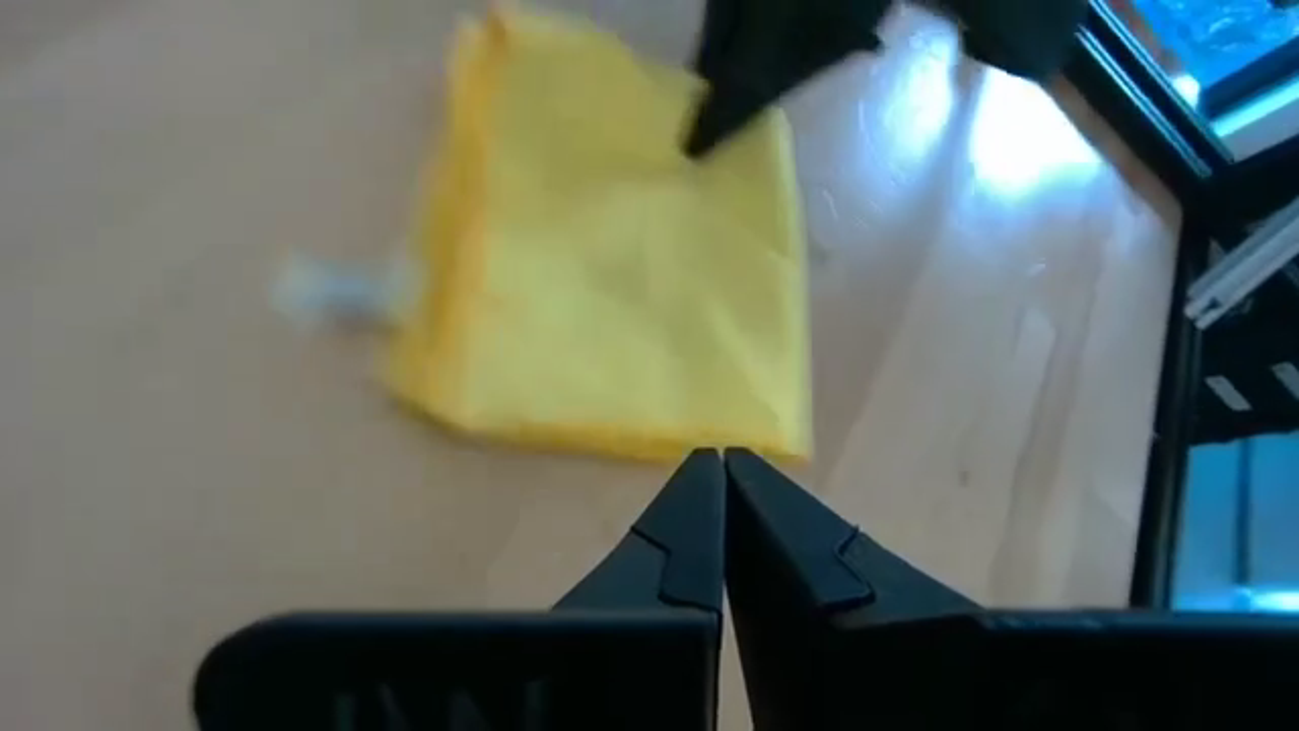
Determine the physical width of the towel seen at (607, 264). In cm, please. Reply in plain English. I'd estimate 15.7 cm.
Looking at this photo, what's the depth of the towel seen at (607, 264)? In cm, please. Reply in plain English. About 24.3 cm.
